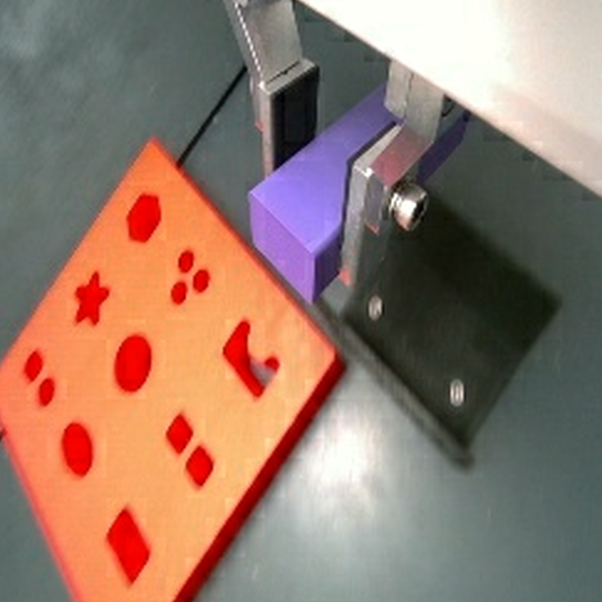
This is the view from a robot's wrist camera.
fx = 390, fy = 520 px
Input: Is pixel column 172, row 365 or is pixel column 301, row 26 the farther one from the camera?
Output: pixel column 301, row 26
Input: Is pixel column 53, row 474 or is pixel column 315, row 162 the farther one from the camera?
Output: pixel column 53, row 474
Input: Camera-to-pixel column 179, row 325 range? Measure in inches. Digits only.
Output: 12.0
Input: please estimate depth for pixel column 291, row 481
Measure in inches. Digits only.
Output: 12.1
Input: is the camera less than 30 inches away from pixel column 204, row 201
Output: Yes
